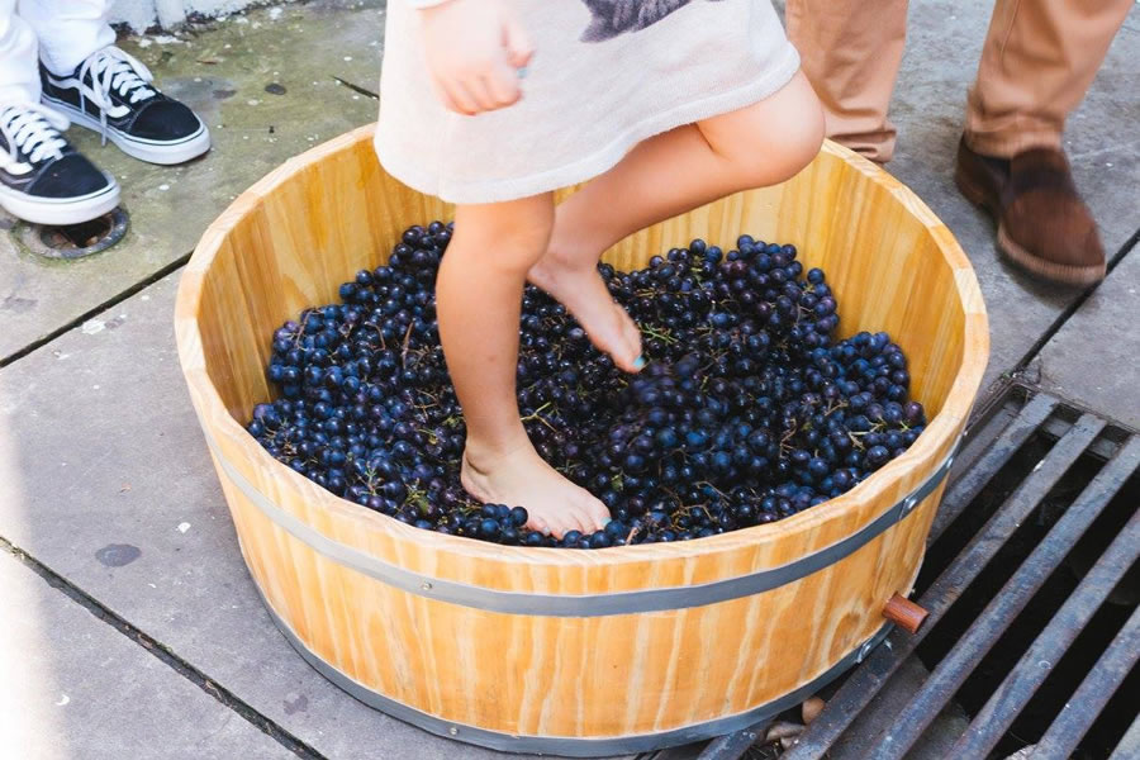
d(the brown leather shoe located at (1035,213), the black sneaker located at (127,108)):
1.21 m
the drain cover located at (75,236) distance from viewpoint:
2.35 m
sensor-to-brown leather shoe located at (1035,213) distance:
2.32 m
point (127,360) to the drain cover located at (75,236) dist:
0.27 m
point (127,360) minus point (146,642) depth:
0.29 m
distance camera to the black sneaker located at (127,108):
2.46 m
